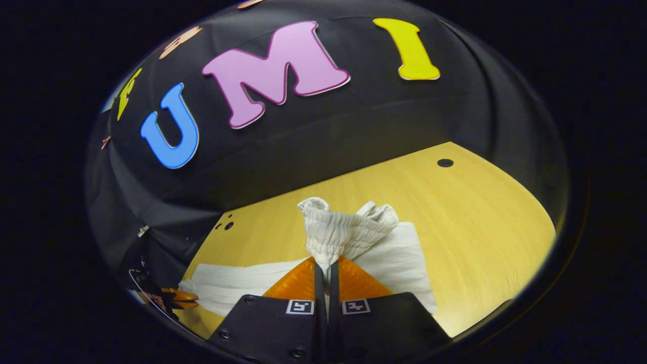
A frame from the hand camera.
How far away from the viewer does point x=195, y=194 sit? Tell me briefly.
Roughly 54.7 cm.

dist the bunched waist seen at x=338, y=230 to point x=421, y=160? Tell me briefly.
Just about 44.1 cm.

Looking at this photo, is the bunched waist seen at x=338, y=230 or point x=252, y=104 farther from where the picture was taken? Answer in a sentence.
My answer is point x=252, y=104.

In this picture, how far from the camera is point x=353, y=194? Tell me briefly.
40.8 cm, roughly.

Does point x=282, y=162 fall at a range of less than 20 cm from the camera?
No.

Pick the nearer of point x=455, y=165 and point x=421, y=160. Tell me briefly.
Looks like point x=455, y=165.

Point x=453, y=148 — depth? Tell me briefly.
About 41.9 cm from the camera.

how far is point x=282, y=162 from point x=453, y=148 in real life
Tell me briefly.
Close to 58.1 cm.

